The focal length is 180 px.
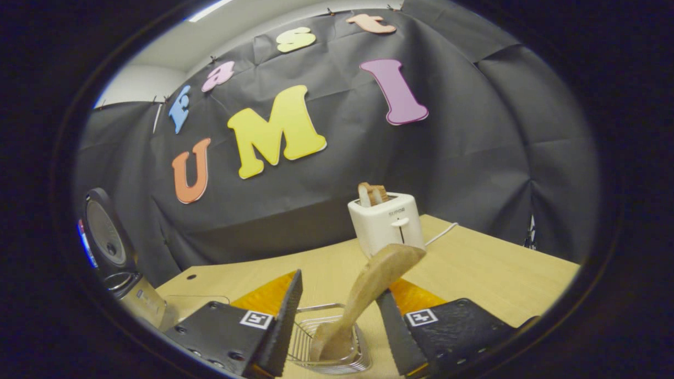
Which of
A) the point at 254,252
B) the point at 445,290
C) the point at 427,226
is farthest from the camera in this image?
the point at 254,252

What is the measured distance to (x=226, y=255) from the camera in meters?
0.665

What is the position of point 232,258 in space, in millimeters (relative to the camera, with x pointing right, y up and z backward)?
(-471, -339, -663)

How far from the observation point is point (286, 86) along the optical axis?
585 millimetres

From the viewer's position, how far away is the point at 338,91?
1.818ft

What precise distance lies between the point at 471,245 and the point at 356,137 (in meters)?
0.486

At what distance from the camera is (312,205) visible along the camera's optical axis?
23.60 inches

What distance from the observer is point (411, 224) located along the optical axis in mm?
368

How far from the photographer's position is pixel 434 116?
521 mm

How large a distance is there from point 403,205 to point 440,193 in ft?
1.019

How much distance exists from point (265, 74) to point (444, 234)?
96.4 cm

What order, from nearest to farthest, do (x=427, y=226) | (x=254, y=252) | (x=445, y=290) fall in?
(x=445, y=290)
(x=427, y=226)
(x=254, y=252)

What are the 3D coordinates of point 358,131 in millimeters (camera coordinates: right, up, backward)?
(69, 212, -557)

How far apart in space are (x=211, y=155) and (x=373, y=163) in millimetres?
676

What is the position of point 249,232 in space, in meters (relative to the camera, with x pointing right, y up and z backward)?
(-0.342, -0.185, -0.633)

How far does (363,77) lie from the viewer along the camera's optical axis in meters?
0.532

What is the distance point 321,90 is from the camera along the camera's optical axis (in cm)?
56.3

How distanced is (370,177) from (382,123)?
0.209m

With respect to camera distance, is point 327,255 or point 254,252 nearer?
point 327,255

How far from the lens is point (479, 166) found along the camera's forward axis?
20.14 inches

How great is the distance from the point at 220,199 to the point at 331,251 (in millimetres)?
507

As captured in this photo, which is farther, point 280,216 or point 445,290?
point 280,216

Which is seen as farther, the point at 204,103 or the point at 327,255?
the point at 204,103
